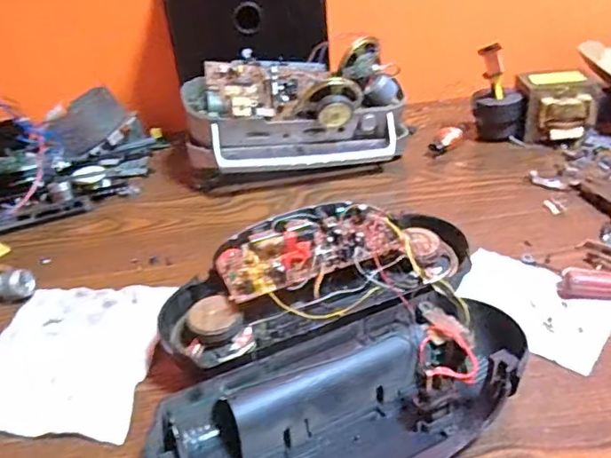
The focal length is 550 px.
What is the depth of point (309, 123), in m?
0.644
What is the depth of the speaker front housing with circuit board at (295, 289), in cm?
47.1
